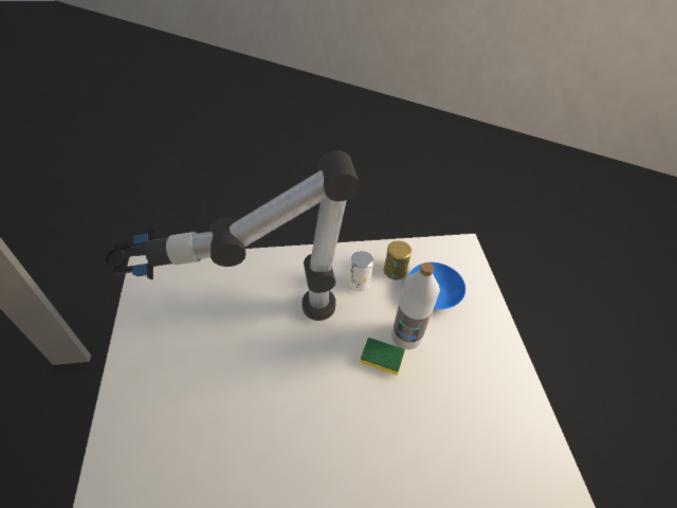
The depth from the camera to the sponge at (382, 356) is 1.2 meters.
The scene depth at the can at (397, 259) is 1.3 meters.
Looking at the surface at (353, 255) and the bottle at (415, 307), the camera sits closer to the bottle at (415, 307).
